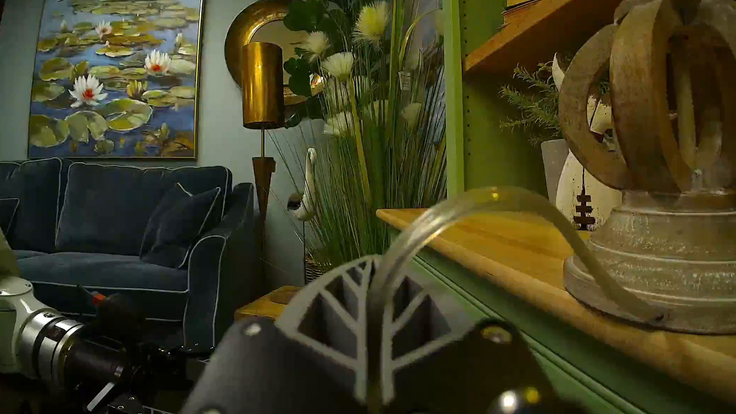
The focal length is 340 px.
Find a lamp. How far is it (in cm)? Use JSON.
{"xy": [261, 58], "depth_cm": 167.8}
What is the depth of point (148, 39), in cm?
202.1
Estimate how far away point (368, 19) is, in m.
0.926
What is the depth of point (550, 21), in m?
0.472
